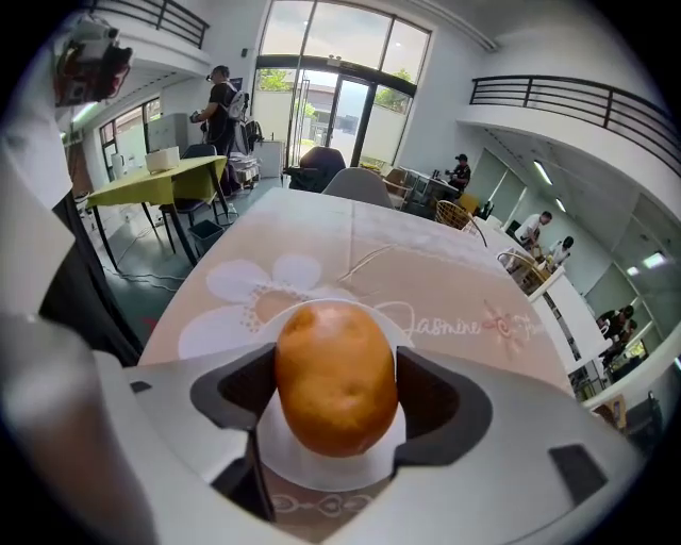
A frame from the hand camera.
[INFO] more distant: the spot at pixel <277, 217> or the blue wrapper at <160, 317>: Not in frame
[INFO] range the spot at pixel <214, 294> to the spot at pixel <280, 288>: 7.1 cm
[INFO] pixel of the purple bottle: Not in frame
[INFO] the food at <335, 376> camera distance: 6.1 cm
